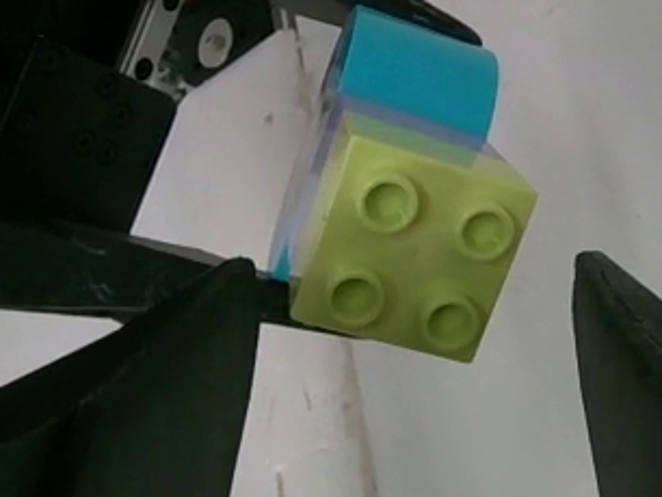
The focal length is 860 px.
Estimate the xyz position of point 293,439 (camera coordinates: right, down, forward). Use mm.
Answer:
(-16, 89, 419)

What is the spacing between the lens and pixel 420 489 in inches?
14.48

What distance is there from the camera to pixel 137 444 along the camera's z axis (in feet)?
0.32

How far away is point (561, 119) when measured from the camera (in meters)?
0.34

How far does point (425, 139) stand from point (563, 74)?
22.3cm

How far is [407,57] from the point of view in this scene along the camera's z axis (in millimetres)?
168

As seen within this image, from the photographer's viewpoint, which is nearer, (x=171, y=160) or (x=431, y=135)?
(x=431, y=135)

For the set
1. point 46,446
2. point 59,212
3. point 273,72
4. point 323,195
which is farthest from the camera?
point 273,72

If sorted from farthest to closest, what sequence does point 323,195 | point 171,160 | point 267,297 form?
1. point 171,160
2. point 267,297
3. point 323,195

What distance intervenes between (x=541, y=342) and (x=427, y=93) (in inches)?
7.61

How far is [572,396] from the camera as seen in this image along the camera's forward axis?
32.4 cm

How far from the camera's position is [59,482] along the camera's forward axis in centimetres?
7.9

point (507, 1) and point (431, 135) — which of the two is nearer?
point (431, 135)

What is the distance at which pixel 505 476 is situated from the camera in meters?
0.34

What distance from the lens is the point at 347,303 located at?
0.14 metres

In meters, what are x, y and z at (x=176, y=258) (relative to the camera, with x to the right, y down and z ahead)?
(-0.031, 0.002, 0.182)

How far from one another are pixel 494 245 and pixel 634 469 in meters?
0.04

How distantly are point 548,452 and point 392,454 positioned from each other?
0.08 metres

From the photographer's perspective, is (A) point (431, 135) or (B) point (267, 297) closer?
(A) point (431, 135)

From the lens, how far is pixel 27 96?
0.642 feet

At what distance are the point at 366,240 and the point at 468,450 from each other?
0.24 metres

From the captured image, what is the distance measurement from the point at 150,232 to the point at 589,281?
0.42 m

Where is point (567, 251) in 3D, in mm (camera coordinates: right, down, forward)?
(94, 1, 333)
